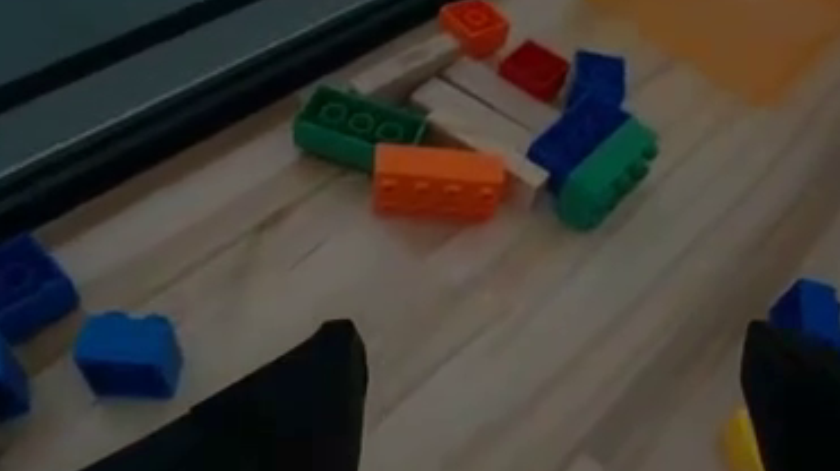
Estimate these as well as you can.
If the small blue brick at (127,354) were slid sideways to the farther side edge of the photo, which edge would it reach, left or right?
right
Suppose a hand passes sideways just in front of the lens, blocking the green brick at (345,123) later than the orange brick at (472,16). From which side, right or left, did it enter?
right
Measuring sideways from the small blue brick at (127,354), which edge of the frame, right or left, could a ruler reach in the shortest distance?
left
Leaving out the nearer of the orange brick at (472,16) and the small blue brick at (127,354) to the camera, is the small blue brick at (127,354) the one left?
no
If this photo were rotated 90 degrees clockwise, would the orange brick at (472,16) end up above or below the green brick at (345,123)?
below
If the orange brick at (472,16) were put where the small blue brick at (127,354) is and the small blue brick at (127,354) where the orange brick at (472,16) is, would the small blue brick at (127,354) be moving away from the camera?
yes
